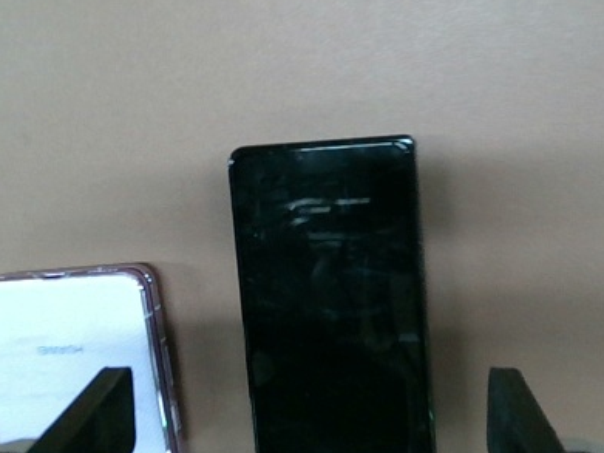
[request] Left or right: in which direction does the pale pink-white phone at (68, 357) need to move to be horizontally centred, with the camera kept still?
[reply] right
[request] Which way along the image's horizontal axis does the long slim black phone at (331, 319) need to go to meet the pale pink-white phone at (68, 357)? Reply with left or right.
[reply] left
[request] If the gripper travels 2 inches the way it's pointing, do its fingertips stop short of the point level with the pale pink-white phone at (68, 357)?
[reply] yes
